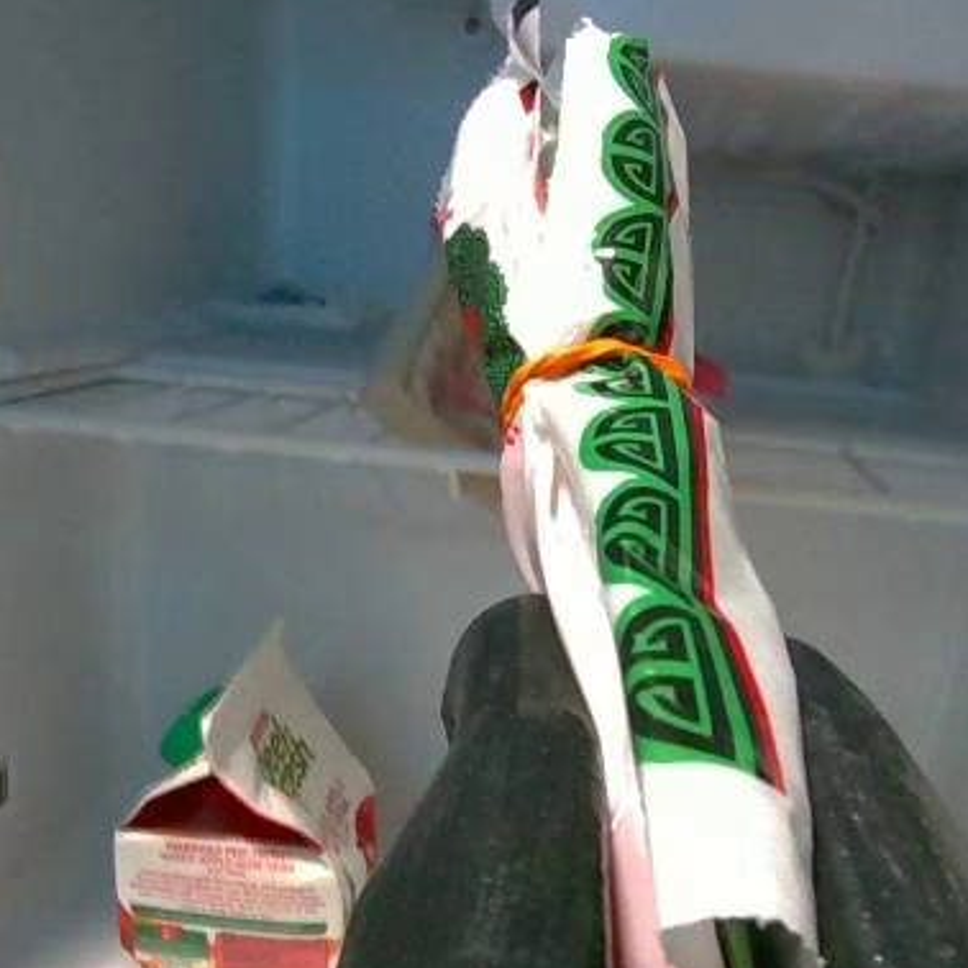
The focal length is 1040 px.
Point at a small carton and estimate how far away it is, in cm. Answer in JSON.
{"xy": [249, 854], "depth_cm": 29.8}
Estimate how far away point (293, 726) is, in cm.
30.3
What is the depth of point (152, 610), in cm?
38.4
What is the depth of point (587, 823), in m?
0.063
